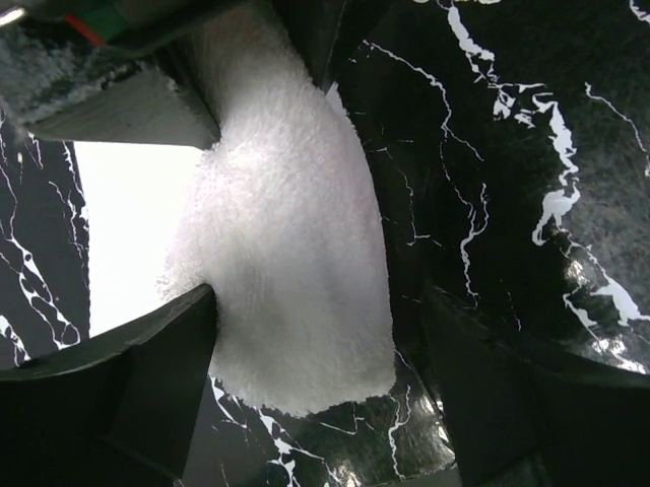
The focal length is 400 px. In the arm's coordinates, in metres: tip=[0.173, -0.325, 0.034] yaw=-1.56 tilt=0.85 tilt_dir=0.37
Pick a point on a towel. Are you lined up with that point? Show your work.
Towel: pixel (278, 230)
Where the gripper would land if lowered straight down: (321, 298)
Gap right in the image: about 0.001 m
Gap up in the image: about 0.027 m
Image right, in the arm's axes = (cos(yaw), sin(yaw)) = (cos(-1.56), sin(-1.56)) = (0.011, -1.000)
Image up, in the arm's axes = (-sin(yaw), cos(yaw)) = (1.000, 0.011)
Move = gap right * image right + gap up * image up = 0.001 * (0.011, -1.000) + 0.027 * (1.000, 0.011) = (0.027, -0.001) m
Target = tip + move = (0.173, -0.325) + (0.027, -0.001) = (0.200, -0.326) m
Length of the move = sqrt(0.027^2 + (-0.001)^2) = 0.027 m
Lined up (within 0.02 m)? 0.027 >= 0.02, so no
